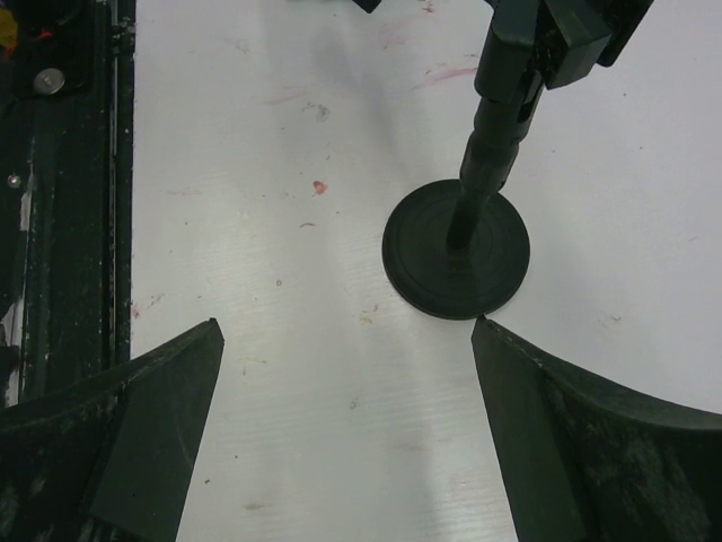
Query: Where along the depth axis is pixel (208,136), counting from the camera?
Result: The camera sees pixel (208,136) at a depth of 38.5 centimeters.
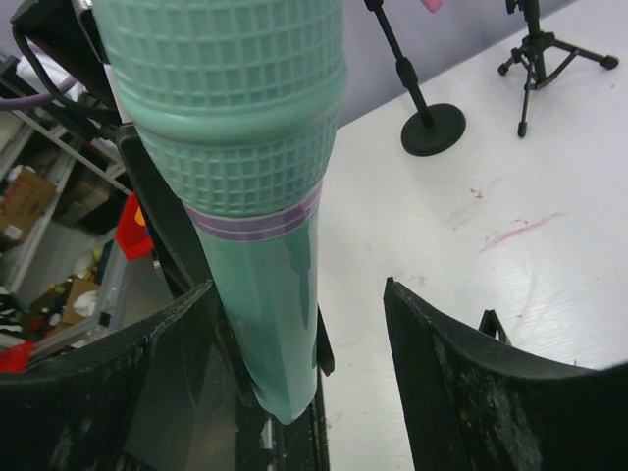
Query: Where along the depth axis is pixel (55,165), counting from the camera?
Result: The camera sees pixel (55,165) at a depth of 246.2 centimeters.
